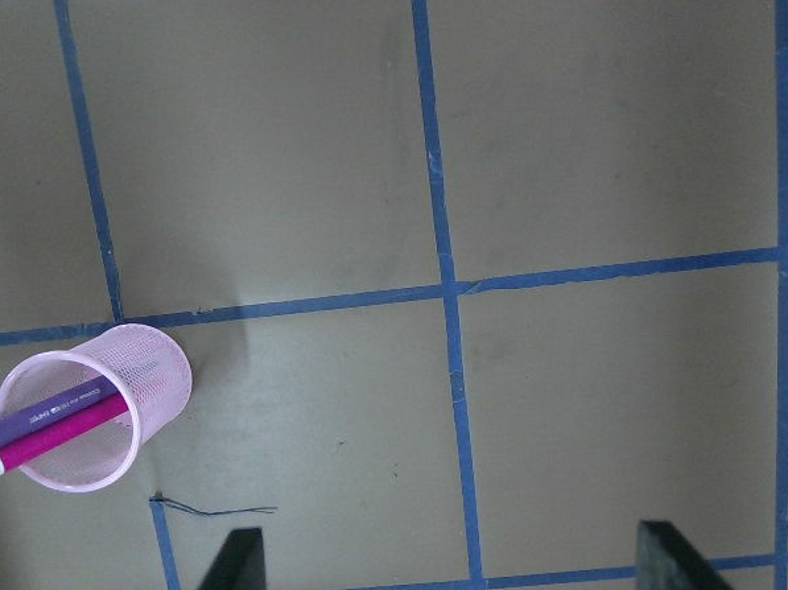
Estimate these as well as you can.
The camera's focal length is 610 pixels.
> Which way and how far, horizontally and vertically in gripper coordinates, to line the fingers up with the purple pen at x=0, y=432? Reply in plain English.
Move 247 mm to the left and 32 mm down.
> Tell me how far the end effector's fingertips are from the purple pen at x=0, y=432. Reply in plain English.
About 316 mm straight-line.
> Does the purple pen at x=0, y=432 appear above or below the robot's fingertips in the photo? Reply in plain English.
In the photo, the purple pen at x=0, y=432 is above the robot's fingertips.
